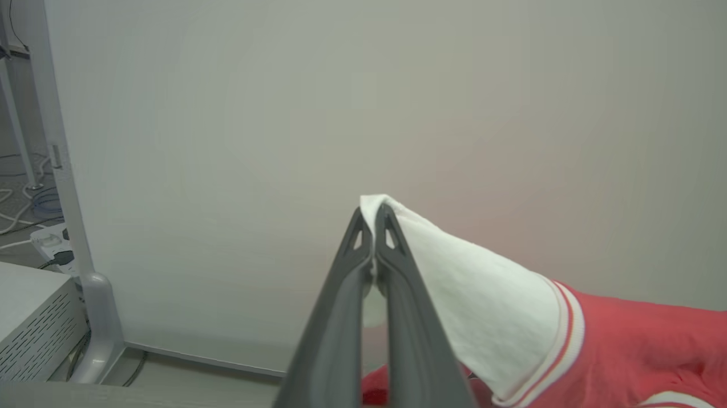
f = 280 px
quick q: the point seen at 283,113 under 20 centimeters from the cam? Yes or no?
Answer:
No.
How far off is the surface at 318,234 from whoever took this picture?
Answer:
37.5 centimeters.
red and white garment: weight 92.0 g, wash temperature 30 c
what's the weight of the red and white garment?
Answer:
the red and white garment weighs 92.0 g.
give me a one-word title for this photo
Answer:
gripping
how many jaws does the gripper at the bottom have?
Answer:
two jaws
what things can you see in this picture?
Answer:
there's a grey gripper, a red and white piece of clothing, a big pale panel, some cables, a power strip and a white box with vents.
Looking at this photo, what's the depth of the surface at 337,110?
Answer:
30.1 centimeters.
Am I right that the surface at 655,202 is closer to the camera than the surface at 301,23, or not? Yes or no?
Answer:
No.
